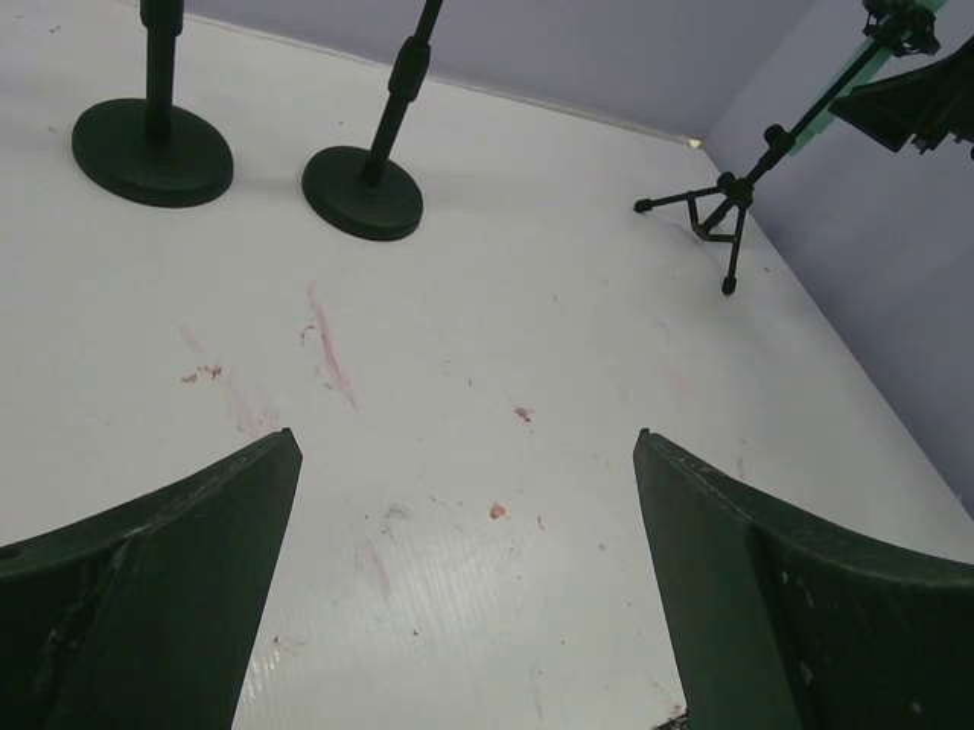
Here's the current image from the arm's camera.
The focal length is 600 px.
The round stand seen at (184, 174) is located 41.3 cm from the end effector's fingertips.
